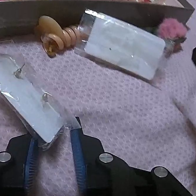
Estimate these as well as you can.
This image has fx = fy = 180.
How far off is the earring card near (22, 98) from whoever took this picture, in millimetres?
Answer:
96 mm.
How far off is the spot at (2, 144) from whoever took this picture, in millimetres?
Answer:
101 mm.
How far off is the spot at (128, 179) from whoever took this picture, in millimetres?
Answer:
71 mm.
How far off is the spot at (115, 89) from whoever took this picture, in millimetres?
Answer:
153 mm.
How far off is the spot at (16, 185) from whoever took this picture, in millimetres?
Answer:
61 mm.
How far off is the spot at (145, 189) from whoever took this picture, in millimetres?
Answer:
73 mm.
